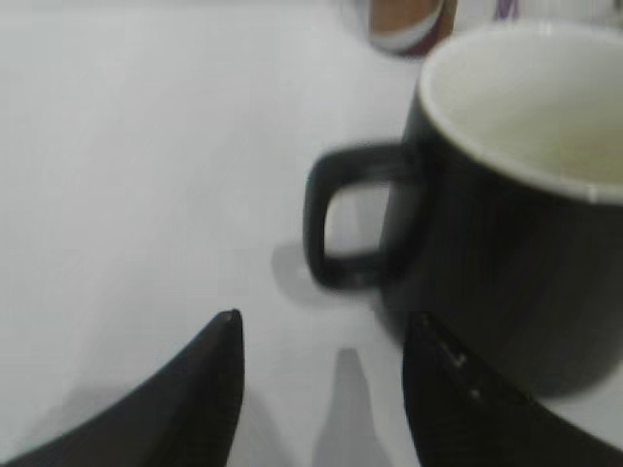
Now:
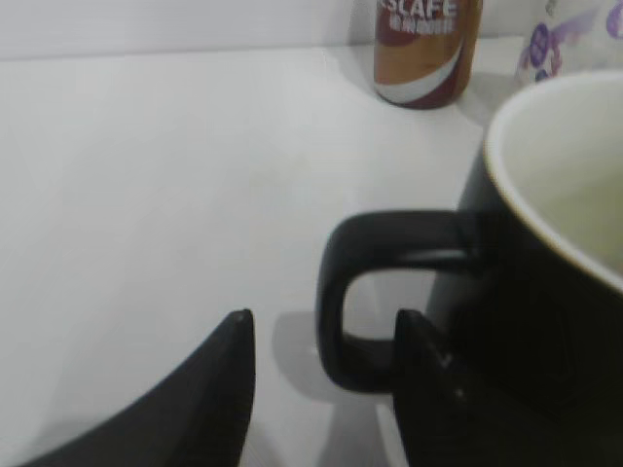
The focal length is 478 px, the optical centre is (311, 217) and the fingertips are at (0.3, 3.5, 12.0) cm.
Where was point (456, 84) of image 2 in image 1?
[438, 35]
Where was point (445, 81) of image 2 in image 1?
[429, 31]
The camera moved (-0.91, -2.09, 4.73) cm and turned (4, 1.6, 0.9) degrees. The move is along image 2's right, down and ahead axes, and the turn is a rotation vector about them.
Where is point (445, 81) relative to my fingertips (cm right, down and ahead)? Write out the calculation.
In image 1: (429, 31)
Lens distortion: small
With the camera's turn undone = (429, 31) rotated by (-4, -1.6, -0.9) degrees = (410, 68)
Disparity in x = 410 - 445 = -35 px
Pixels from centre = 410 - 311 = 99 px
Depth = (focal length * move right - pixels from centre * move ahead) / disparity = (478 * (-0.91) - 99 * 4.73) / (-35) = (-434.98 - 468.27) / (-35) = -903.25 / (-35) = 25.8 cm
Right of the camera = (x - centre x) * depth / focal length = (445 - 311) * 25.8 / 478 = 7.2 cm
Down from the camera = (y - centre y) * depth / focal length = (81 - 217) * 25.8 / 478 = -7.3 cm
From the fingertips = (right, down, depth) - fingertips = (7.2, -7.3, 25.8) - (0.3, 3.5, 12.0) = (6.9, -10.8, 13.8) cm
Between the fingers? no
